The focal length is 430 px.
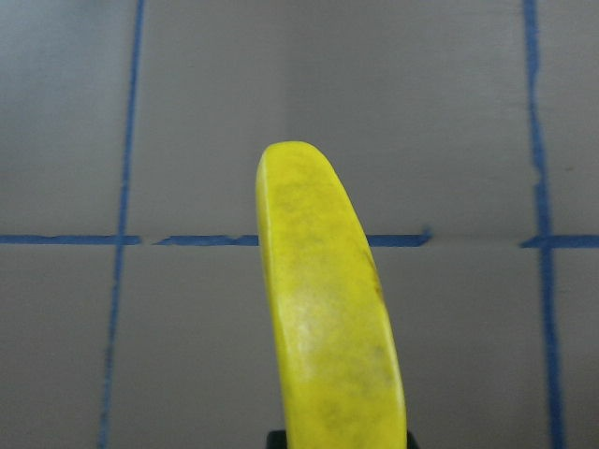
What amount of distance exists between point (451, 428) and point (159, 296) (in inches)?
11.25

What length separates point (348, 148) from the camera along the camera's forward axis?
392 millimetres

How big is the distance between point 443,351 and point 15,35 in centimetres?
62.7

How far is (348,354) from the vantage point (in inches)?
4.71

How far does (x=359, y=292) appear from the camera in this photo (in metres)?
0.13

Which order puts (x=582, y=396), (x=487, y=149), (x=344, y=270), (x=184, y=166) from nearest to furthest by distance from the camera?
(x=344, y=270)
(x=582, y=396)
(x=487, y=149)
(x=184, y=166)

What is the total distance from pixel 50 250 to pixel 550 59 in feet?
1.72

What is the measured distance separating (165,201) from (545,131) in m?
0.35

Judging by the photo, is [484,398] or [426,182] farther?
[426,182]

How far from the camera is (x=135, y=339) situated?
42.8 cm

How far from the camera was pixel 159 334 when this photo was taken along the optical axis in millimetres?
421

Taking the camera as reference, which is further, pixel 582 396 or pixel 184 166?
pixel 184 166

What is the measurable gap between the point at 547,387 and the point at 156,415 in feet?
1.10

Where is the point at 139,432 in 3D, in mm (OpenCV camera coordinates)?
(-153, 199, 410)

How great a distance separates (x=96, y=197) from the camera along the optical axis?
1.544ft

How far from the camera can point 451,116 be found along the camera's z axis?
36.9cm

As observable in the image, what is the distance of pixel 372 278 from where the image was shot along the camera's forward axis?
13.6 centimetres

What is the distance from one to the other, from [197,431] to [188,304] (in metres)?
0.12

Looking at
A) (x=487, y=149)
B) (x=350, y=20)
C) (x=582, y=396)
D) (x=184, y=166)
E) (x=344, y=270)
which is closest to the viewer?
(x=344, y=270)

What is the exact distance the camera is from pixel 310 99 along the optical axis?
16.20 inches

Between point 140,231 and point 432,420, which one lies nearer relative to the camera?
point 432,420

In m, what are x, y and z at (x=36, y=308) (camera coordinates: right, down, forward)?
(-0.288, 0.093, 0.471)

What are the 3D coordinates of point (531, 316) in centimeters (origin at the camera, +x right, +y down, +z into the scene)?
(17.4, 7.1, 32.7)
